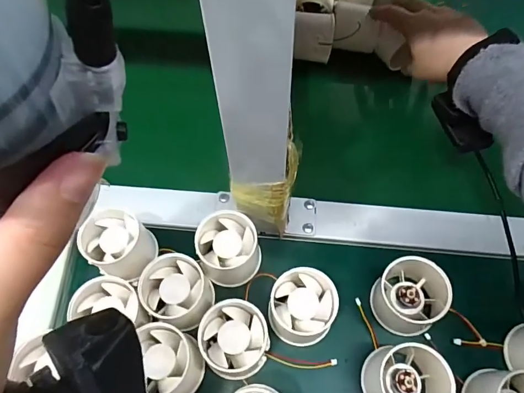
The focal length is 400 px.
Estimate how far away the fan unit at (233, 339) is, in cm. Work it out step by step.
Edge pixels: (234, 298), (234, 380)
Actual span ~ 6.5 cm
Span in the image = 380 - 298 = 82 px
Distance from the camera = focal length * actual span / span in the image = 400 * 6.5 / 82 = 31.7 cm
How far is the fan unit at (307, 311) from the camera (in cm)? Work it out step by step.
Edge pixels: (303, 266), (303, 346)
Actual span ~ 6.6 cm
Span in the image = 346 - 266 = 80 px
Distance from the camera = focal length * actual span / span in the image = 400 * 6.6 / 80 = 33.0 cm
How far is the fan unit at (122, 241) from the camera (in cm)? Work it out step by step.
Edge pixels: (86, 220), (144, 268)
Actual span ~ 6.7 cm
Span in the image = sqrt((144 - 86)**2 + (268 - 220)**2) = 75 px
Distance from the camera = focal length * actual span / span in the image = 400 * 6.7 / 75 = 35.7 cm
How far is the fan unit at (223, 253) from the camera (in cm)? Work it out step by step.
Edge pixels: (227, 209), (227, 287)
Actual span ~ 6.9 cm
Span in the image = 287 - 209 = 78 px
Distance from the camera = focal length * actual span / span in the image = 400 * 6.9 / 78 = 35.4 cm
